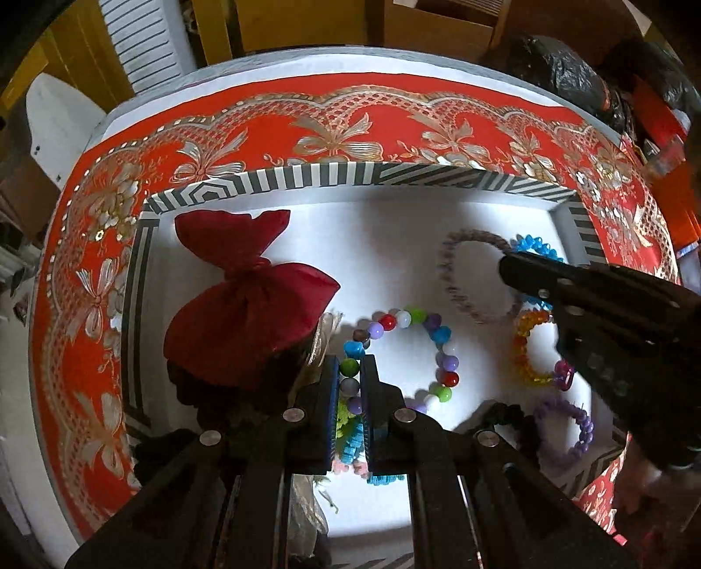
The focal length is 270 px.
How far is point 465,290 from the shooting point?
0.16m

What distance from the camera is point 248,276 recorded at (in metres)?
0.12

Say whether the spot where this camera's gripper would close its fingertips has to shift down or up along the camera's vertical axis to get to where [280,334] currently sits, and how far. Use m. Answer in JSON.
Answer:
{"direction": "up", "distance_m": 0.018}

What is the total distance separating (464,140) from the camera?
20.3 cm

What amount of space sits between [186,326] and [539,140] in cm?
38.1

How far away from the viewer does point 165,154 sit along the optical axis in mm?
176

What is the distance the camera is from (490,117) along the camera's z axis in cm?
22.4

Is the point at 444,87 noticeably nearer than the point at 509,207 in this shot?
No

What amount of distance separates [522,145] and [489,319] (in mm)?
213

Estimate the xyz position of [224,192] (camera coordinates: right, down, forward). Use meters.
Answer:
(-0.075, -0.060, 0.139)

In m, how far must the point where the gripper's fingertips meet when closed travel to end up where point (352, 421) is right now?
0.03

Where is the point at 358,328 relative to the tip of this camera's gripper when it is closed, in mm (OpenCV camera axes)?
(4, -16, 15)

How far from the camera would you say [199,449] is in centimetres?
6.0

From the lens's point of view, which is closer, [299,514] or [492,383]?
[299,514]

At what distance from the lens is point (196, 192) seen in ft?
0.43

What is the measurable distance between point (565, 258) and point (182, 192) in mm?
288

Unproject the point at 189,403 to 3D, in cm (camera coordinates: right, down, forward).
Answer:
(-8.0, 5.4, 10.9)

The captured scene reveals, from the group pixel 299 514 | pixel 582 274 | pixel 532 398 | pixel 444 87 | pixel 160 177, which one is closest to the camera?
pixel 299 514

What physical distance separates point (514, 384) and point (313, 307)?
0.438 feet

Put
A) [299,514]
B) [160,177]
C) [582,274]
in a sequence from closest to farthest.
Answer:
[299,514]
[582,274]
[160,177]

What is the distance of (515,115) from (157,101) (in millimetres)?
448

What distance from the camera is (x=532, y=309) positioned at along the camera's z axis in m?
0.16

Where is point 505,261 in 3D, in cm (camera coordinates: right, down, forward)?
(8.8, -1.8, 13.5)

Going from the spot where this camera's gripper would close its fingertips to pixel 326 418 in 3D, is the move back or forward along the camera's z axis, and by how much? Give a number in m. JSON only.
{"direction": "back", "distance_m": 0.049}

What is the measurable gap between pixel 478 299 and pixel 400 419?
0.11 m

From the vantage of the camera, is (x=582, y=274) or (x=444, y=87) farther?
(x=444, y=87)

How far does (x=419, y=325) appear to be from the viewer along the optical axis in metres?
0.15
